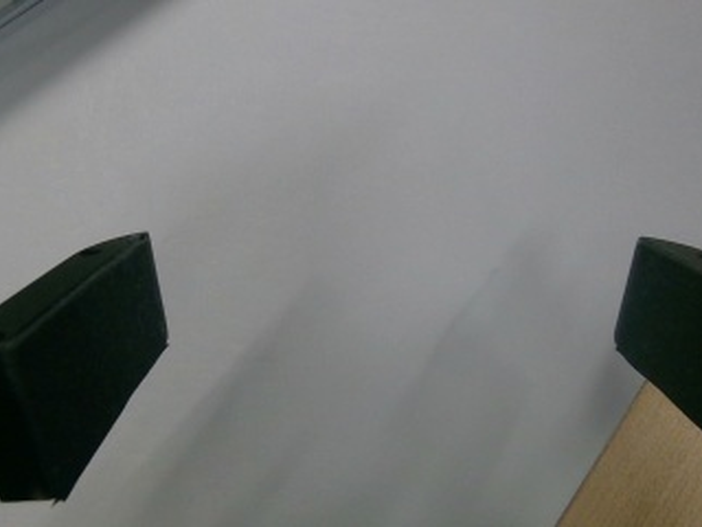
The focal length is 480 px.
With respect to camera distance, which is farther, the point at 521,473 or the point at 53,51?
the point at 53,51

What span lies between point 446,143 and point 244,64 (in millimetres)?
79

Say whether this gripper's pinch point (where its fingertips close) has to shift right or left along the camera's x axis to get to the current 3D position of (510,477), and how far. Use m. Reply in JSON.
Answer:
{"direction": "right", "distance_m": 0.026}

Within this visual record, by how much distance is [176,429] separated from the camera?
120 mm

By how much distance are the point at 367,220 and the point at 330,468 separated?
68 millimetres

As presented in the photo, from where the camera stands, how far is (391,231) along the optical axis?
14.0cm

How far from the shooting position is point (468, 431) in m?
0.12

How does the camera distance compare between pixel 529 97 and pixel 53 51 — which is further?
pixel 53 51

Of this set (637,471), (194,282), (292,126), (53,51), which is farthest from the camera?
(53,51)

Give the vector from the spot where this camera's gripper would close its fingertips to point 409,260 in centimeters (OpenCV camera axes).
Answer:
(0.5, -0.3, 2.4)

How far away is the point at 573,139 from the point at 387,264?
7.3 centimetres

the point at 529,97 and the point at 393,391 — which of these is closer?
the point at 393,391

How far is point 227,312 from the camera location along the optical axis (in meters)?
0.13

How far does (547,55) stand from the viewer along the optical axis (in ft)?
0.54

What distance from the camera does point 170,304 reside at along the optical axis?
0.14 m

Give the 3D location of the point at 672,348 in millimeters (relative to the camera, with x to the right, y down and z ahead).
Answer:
(54, 14, 78)

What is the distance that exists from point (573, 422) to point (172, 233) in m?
0.12

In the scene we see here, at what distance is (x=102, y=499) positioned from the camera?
0.11 m

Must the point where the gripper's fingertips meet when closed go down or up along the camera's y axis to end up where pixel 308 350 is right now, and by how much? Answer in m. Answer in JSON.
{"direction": "down", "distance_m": 0.021}

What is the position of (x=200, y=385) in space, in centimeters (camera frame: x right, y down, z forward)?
(-3.9, 3.2, 12.5)

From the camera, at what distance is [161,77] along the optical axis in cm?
17.1

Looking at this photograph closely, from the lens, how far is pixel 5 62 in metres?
0.18

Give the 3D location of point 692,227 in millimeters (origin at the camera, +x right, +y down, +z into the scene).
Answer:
(98, -10, 134)

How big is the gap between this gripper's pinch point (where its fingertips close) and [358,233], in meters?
0.03

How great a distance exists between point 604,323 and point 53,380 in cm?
12.2

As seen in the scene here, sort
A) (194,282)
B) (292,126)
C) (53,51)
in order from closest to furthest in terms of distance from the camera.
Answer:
(194,282)
(292,126)
(53,51)
